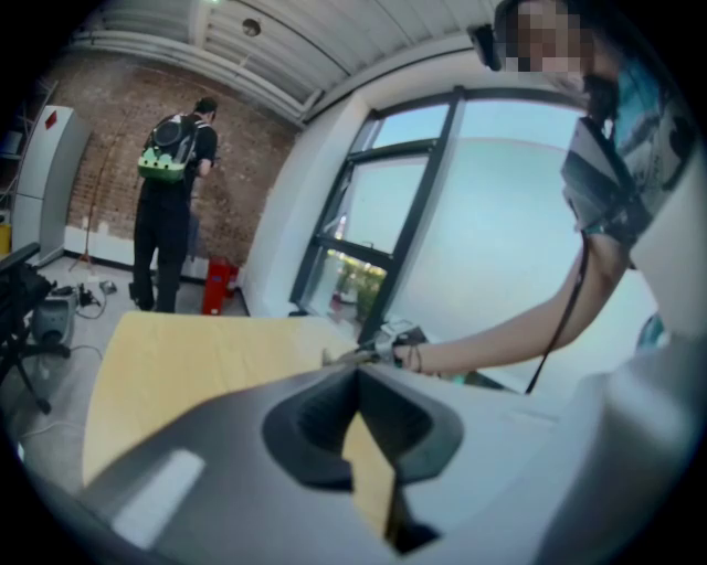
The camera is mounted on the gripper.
Prompt: For this image, determine the depth of the point at (309, 278).
Response: 1.73 m

Prompt: How far back from the point at (498, 311) is the point at (262, 291) along the optical axis?
Response: 0.85 m

Prompt: Work out whether the point at (389, 219) or the point at (204, 257) is the more distant one.
Response: the point at (204, 257)

Prompt: Of the point at (296, 365) and the point at (236, 260), which sits deeper in the scene?
Response: the point at (236, 260)

Prompt: The point at (498, 311) to the point at (262, 291), how far?
Response: 1.82 m

Prompt: I need the actual distance from the point at (296, 365) to the point at (309, 278), not the on-screen one.
Response: 1.43 m

